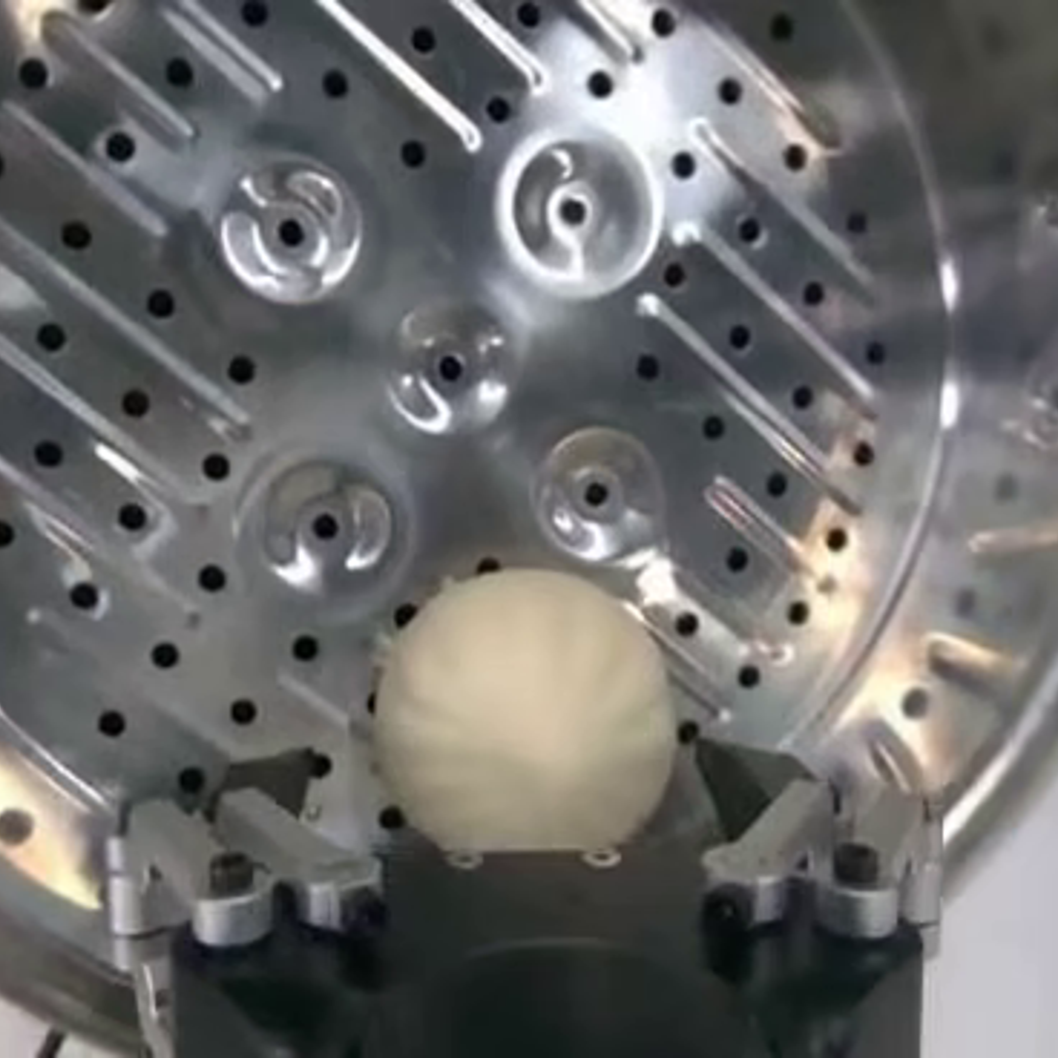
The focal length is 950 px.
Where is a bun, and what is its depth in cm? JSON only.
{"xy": [518, 705], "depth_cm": 21.1}
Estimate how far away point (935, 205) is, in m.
0.244
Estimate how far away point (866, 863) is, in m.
0.153
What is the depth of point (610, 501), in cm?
24.8
